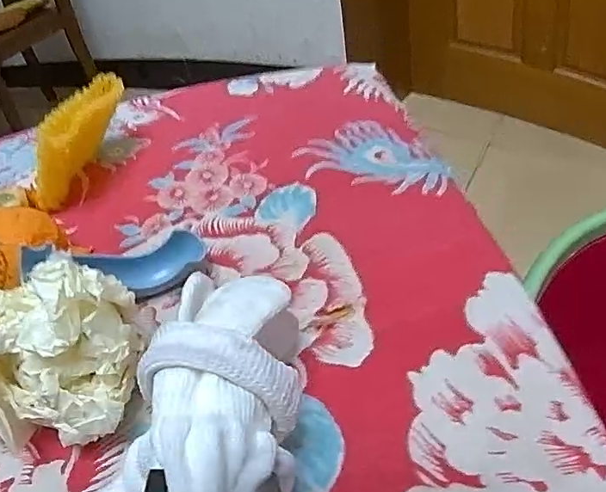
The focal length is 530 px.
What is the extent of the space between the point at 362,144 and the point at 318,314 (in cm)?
13.3

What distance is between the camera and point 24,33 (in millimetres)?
1447

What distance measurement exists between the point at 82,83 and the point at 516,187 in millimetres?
1653

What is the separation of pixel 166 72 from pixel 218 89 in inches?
60.27

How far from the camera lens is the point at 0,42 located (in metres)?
1.369

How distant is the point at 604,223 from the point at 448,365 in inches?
6.85

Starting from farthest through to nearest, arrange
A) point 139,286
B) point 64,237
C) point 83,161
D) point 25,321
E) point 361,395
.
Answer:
point 83,161, point 64,237, point 139,286, point 361,395, point 25,321

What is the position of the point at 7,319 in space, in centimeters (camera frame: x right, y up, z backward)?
(-9.2, -2.1, -14.7)

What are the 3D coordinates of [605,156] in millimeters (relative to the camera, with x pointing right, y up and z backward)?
(859, 289, -1317)

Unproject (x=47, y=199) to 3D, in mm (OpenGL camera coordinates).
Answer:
(-138, 30, -268)

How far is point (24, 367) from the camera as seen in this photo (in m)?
0.144

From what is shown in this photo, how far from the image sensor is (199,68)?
1700 mm

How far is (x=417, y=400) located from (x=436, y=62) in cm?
150.8

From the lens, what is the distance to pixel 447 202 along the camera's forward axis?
0.826 ft

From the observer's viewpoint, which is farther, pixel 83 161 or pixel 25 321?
pixel 83 161

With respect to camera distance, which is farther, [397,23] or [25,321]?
[397,23]

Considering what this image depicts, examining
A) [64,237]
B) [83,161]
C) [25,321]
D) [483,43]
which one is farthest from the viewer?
[483,43]

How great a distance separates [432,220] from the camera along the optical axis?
0.791 feet

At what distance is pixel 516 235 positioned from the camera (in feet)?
3.578

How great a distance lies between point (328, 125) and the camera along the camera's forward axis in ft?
1.052

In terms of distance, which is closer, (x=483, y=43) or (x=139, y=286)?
(x=139, y=286)

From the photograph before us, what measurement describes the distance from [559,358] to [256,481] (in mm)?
126

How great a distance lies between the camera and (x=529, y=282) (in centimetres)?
25.7
